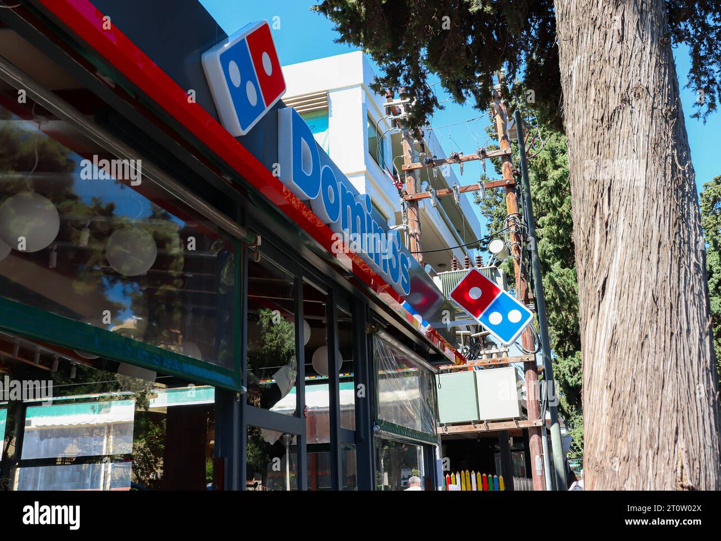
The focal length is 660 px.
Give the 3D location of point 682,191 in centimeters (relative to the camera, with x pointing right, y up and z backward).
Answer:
(146, 36, -299)

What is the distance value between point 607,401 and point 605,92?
1453 millimetres

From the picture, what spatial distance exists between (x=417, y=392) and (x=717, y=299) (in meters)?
17.2

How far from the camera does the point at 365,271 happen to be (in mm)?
7094

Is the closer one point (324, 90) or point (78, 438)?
point (78, 438)

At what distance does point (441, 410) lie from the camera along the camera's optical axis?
21.9m

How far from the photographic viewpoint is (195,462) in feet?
22.5

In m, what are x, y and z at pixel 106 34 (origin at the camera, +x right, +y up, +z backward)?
(-1.24, 1.15, -3.23)

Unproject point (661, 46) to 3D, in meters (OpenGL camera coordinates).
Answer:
(1.45, 1.08, -3.19)

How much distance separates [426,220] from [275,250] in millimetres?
20814

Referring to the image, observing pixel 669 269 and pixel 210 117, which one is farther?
pixel 210 117

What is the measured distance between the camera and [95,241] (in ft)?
13.0

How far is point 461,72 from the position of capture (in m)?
7.63

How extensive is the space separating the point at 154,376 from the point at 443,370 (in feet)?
58.1

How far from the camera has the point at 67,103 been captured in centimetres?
357

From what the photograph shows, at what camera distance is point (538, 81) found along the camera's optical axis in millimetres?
7547

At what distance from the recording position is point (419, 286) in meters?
9.95

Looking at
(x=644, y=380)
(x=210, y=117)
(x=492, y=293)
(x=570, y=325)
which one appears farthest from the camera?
(x=570, y=325)

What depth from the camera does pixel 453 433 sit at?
75.8ft

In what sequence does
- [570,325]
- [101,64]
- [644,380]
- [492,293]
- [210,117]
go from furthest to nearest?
[570,325]
[492,293]
[210,117]
[101,64]
[644,380]

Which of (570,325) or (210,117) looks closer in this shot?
(210,117)

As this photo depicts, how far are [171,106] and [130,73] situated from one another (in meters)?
0.35
